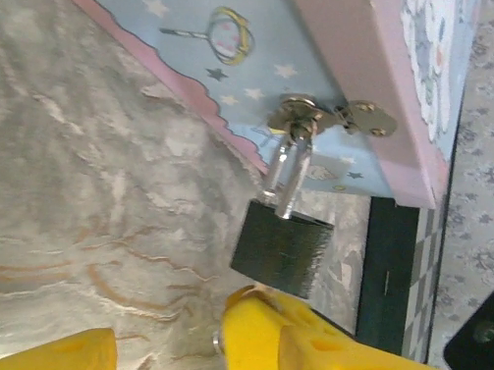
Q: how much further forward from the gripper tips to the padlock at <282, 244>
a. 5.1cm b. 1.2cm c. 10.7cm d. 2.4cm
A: a. 5.1cm
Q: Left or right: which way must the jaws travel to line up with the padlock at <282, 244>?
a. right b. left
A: a. right
